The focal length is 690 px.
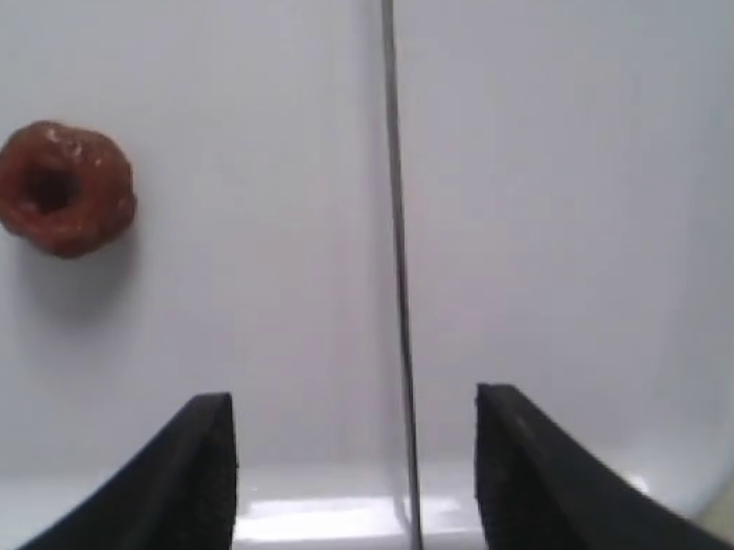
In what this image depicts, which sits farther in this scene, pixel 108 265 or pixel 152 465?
pixel 108 265

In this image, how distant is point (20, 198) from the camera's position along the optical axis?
4.74 inches

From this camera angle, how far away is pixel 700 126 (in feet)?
0.500

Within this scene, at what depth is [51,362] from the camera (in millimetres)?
146

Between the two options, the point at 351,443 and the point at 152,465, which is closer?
the point at 152,465

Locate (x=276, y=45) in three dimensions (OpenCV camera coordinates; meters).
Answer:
(-0.018, -0.046, 0.138)

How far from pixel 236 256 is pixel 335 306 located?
24 mm

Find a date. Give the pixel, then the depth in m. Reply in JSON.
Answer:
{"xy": [60, 188], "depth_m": 0.122}

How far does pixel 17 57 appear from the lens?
132 millimetres

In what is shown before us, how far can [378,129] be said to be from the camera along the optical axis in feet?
0.472

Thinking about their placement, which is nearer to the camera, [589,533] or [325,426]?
[589,533]

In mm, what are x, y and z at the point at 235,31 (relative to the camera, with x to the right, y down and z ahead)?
(-26, -48, 136)

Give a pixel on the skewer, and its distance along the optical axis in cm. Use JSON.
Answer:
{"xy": [399, 231], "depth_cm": 14.9}

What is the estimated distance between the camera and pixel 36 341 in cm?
14.4

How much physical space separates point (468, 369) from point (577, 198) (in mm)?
45

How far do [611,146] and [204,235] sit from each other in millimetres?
89

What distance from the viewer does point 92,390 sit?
14.8 centimetres

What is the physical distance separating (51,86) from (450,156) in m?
0.081

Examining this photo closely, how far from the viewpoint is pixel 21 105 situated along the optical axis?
13.4cm
